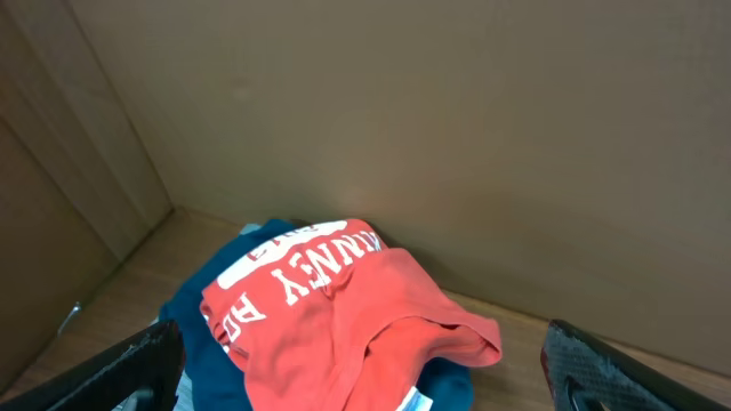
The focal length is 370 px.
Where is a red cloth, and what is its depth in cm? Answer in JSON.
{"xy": [331, 314], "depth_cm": 32.3}
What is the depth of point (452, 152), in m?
0.324
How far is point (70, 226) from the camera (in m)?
0.432
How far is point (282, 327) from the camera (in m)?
0.300
